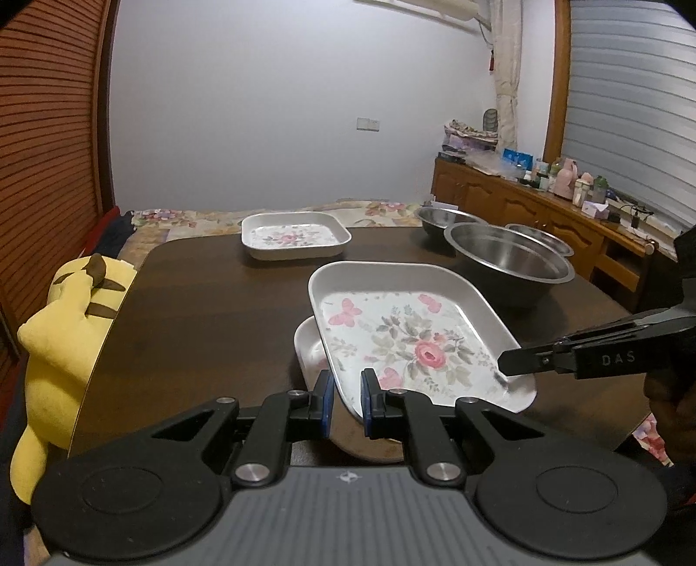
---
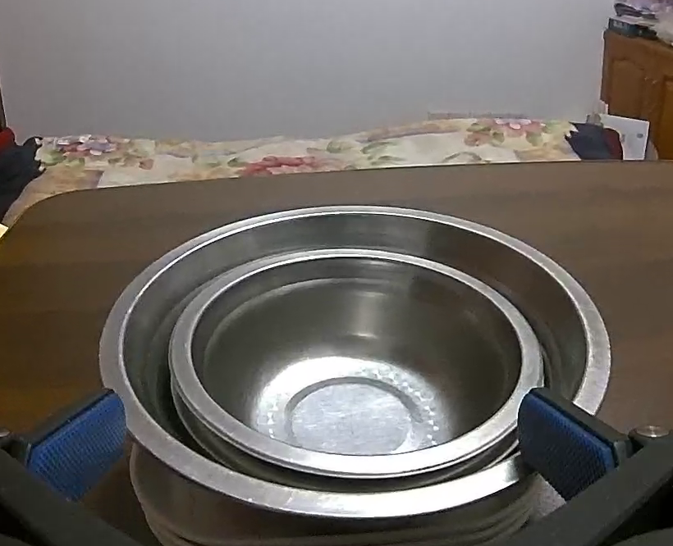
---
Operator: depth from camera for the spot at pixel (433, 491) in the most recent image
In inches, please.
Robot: 5.6 inches or so.
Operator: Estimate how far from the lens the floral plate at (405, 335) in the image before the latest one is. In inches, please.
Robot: Depth: 9.0 inches.
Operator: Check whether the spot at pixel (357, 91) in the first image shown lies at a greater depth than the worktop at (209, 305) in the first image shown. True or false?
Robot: true
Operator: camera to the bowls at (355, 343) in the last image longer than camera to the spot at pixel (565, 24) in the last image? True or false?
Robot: false
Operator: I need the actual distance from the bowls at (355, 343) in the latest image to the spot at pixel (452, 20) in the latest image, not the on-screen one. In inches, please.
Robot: Best guess: 86.7 inches.
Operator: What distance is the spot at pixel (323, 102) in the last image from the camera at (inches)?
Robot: Around 89.8 inches.
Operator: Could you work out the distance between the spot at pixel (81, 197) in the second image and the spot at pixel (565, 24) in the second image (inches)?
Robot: About 88.0 inches apart.
